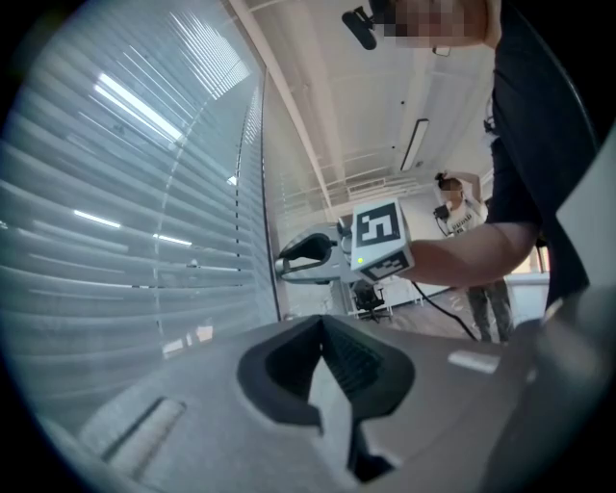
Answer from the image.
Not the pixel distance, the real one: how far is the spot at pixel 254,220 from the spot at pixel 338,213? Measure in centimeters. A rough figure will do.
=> 337
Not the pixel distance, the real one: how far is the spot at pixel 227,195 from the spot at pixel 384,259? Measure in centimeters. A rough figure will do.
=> 23
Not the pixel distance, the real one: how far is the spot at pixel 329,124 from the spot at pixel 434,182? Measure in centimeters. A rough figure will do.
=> 289
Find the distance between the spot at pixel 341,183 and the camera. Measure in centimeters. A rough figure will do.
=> 338
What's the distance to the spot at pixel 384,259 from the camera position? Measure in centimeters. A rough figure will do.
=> 14
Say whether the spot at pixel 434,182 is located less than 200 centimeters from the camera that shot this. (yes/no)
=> No.
